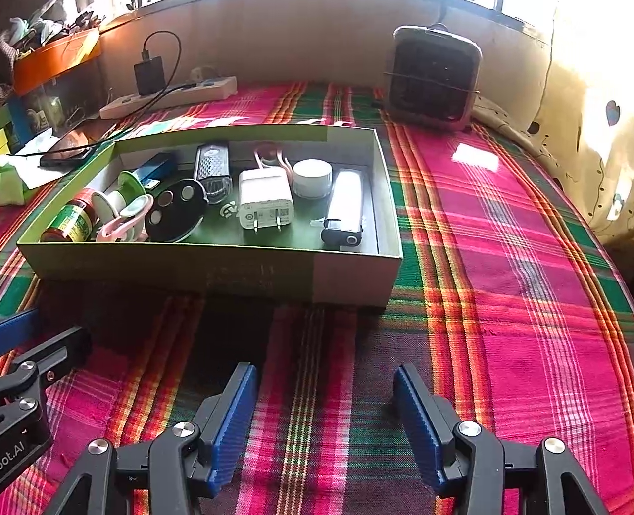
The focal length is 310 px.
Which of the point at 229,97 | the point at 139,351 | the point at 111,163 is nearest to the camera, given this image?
the point at 139,351

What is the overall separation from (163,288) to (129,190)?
9.2 cm

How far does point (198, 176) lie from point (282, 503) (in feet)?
0.635

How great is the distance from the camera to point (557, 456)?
1.87 inches

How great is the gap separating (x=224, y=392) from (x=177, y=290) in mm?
77

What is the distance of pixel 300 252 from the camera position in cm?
12.5

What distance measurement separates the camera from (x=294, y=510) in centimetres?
8.2

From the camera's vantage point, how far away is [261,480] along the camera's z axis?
0.090 m

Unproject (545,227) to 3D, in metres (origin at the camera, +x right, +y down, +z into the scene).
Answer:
(0.202, -0.033, 0.215)

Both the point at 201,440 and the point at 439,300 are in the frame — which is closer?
the point at 201,440

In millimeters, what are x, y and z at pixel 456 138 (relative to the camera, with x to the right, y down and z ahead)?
(173, -155, 337)

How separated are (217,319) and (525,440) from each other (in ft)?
0.529

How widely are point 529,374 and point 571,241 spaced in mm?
168

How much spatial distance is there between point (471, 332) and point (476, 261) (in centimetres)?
5.6

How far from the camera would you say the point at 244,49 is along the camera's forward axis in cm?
46.5

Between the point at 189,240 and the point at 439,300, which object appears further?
the point at 189,240

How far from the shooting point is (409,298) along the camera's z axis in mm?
154

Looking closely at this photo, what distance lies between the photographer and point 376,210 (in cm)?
19.7

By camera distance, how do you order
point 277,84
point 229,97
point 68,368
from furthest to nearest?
point 277,84 → point 229,97 → point 68,368

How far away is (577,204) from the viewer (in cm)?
35.0

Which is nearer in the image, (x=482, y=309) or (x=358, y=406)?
(x=358, y=406)

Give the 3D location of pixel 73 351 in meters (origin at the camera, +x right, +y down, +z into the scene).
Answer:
(-0.120, 0.041, 0.108)

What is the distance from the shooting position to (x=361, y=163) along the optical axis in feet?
0.795
